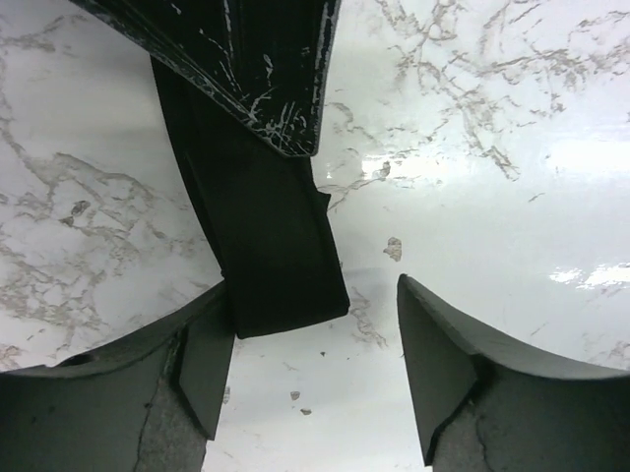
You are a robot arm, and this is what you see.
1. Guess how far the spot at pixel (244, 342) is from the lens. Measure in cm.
Around 16.9 cm
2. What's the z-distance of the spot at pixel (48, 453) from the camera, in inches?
Around 2.0 in
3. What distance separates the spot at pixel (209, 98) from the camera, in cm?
Around 12.3 cm
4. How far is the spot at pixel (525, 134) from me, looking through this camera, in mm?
Around 148 mm
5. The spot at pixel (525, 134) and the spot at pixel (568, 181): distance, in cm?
Around 3.1 cm
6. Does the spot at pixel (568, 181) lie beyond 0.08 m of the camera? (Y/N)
Y
